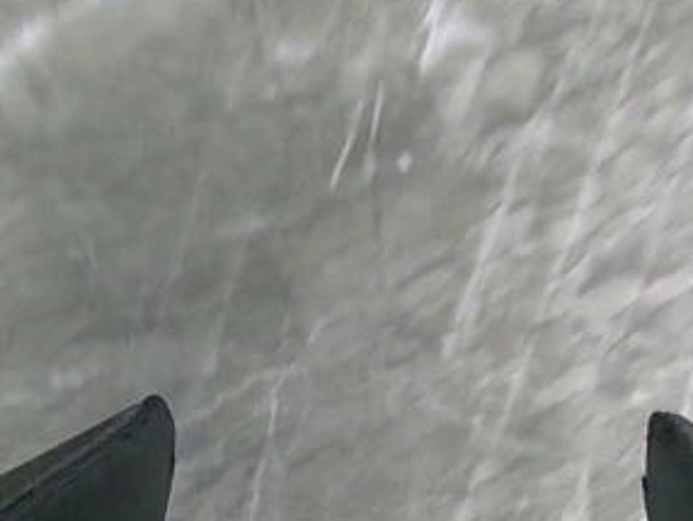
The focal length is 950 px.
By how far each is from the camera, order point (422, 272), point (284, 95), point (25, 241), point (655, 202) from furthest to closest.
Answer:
point (655, 202) → point (422, 272) → point (284, 95) → point (25, 241)

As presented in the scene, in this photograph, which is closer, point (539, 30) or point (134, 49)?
point (134, 49)

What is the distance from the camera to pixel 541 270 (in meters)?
0.292

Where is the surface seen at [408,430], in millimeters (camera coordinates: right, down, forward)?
(19, 50, 279)

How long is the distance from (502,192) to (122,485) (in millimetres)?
177

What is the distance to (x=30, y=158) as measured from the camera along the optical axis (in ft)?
0.734

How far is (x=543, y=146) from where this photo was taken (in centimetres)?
28.4

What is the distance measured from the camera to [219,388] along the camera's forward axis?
0.252 m

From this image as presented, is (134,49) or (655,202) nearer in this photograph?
(134,49)

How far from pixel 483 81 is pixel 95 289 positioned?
0.121 meters

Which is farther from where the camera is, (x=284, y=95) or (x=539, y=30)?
(x=539, y=30)

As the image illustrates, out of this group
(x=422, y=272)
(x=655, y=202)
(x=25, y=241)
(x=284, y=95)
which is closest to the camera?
(x=25, y=241)

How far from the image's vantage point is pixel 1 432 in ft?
0.756

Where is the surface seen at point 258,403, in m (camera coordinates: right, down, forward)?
(-0.023, 0.039, 0.258)

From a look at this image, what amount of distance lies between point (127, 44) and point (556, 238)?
0.139m

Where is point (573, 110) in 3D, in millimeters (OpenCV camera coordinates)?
(69, -46, 287)

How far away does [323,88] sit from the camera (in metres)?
0.251

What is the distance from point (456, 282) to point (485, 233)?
0.66 inches

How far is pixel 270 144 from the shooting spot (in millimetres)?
247

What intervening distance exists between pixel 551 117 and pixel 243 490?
14.1cm

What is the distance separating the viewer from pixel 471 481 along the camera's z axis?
0.293 metres

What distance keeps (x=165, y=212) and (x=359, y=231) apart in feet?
0.175

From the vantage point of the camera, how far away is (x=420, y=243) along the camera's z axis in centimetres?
27.1
